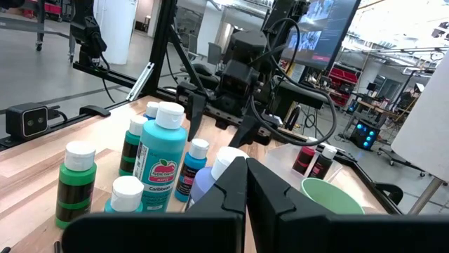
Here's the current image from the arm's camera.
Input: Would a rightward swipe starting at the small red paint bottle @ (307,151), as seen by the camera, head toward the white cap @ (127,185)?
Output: No
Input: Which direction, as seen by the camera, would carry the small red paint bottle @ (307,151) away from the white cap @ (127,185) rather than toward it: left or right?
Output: Right
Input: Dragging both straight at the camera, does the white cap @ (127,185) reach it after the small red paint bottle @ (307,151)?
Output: No
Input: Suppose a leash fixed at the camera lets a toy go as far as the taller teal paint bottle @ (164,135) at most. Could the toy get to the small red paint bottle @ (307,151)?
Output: No
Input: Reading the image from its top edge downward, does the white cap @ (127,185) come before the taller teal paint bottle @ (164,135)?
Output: No
